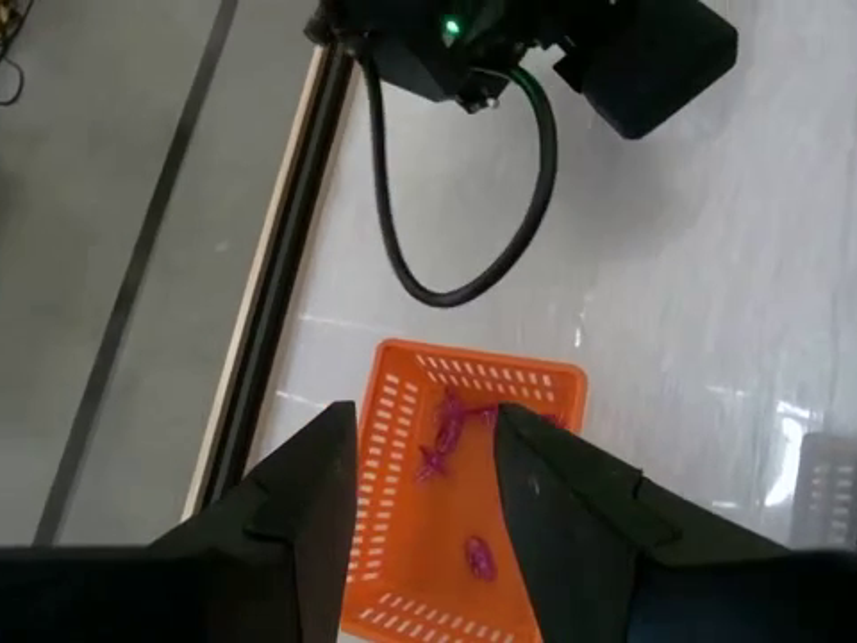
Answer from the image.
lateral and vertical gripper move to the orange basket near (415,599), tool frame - 1.3cm to the right and 20.4cm down
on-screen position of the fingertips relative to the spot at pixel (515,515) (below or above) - above
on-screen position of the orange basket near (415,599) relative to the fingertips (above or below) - below
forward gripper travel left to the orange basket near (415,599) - 16.2cm
